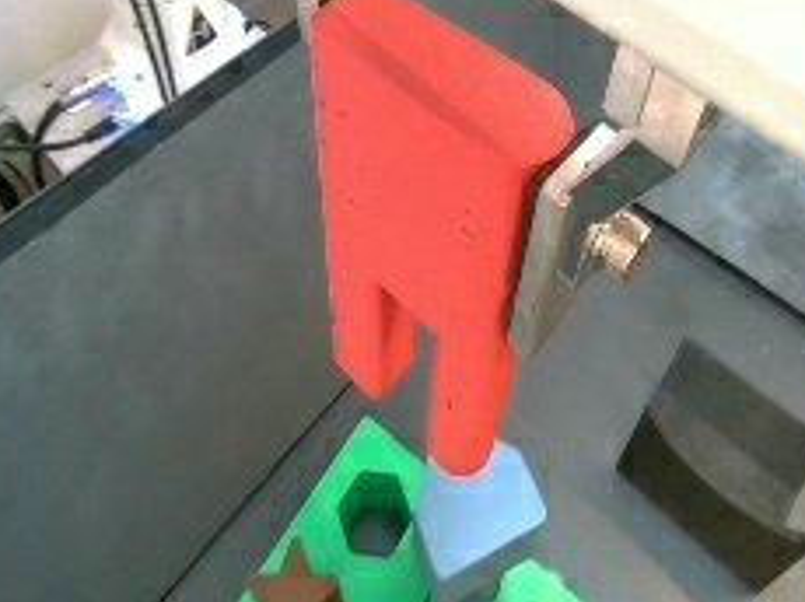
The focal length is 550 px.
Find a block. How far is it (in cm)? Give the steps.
Location: (470, 533)
Edges: (416, 544), (544, 521)
Apparent size = √((544 − 416)² + (544 − 521)²) = 130 px
Physical size ≈ 6.6 cm
Distance from the camera = focal length × physical size ÷ apparent size = 550 × 6.6 ÷ 130 = 27.9 cm
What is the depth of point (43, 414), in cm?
36.5
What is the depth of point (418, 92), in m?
0.124
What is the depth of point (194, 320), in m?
0.419
